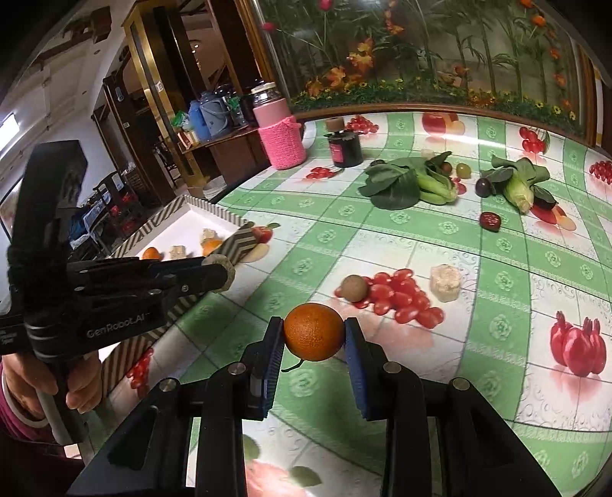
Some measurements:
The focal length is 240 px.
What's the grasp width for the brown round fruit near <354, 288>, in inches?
Roughly 0.8 inches.
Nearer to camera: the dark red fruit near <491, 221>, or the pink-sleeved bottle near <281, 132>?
The dark red fruit.
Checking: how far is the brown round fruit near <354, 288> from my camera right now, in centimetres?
Roughly 18.0 centimetres.
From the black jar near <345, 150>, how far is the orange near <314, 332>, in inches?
Roughly 13.8 inches.
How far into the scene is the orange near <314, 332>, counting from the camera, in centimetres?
Roughly 10.1 centimetres.
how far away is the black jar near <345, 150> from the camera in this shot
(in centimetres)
Roughly 36.7 centimetres.
